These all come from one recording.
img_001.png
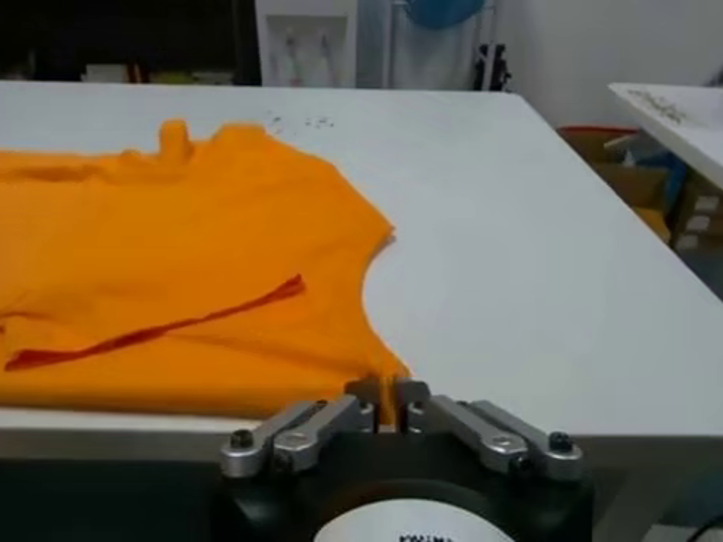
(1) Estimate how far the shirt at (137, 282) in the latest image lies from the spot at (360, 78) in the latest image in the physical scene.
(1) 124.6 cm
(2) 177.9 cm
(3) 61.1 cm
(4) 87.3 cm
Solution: (2) 177.9 cm
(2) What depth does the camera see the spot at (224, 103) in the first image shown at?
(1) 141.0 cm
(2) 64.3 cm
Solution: (2) 64.3 cm
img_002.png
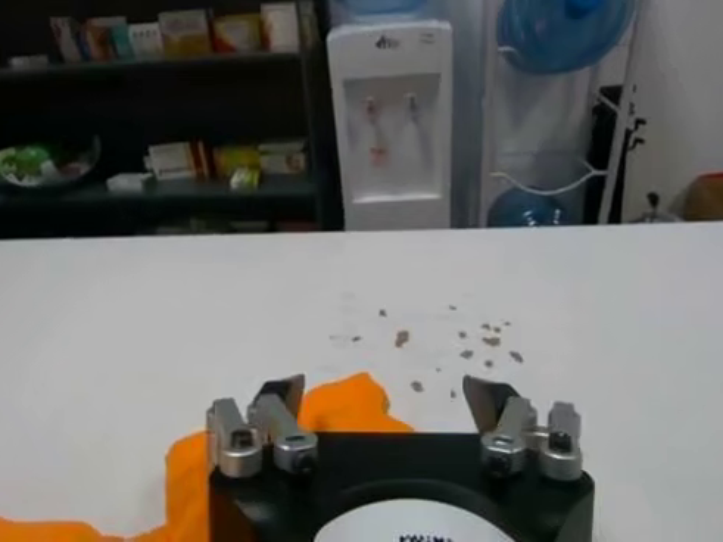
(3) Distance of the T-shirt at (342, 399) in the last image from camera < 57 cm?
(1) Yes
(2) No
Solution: (1) Yes
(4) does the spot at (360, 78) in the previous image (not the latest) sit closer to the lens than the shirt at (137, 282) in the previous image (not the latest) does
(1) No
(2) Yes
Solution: (1) No
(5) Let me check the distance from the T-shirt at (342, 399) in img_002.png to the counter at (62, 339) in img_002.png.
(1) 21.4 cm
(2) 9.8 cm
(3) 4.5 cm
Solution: (1) 21.4 cm
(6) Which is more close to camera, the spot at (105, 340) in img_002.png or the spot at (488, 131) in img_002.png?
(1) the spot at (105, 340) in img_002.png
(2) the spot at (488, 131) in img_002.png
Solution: (1) the spot at (105, 340) in img_002.png
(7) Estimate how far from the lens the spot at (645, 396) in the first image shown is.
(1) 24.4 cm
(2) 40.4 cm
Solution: (1) 24.4 cm
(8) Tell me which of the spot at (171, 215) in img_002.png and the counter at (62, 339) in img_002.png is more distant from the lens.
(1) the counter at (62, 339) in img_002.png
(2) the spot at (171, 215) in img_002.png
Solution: (2) the spot at (171, 215) in img_002.png
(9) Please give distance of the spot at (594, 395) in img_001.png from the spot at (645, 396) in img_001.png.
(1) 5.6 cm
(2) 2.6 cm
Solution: (2) 2.6 cm
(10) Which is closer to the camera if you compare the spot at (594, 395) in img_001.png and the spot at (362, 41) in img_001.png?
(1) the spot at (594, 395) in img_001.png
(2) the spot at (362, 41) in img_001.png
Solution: (1) the spot at (594, 395) in img_001.png
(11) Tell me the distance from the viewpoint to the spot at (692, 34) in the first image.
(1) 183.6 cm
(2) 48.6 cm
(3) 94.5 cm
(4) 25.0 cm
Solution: (1) 183.6 cm
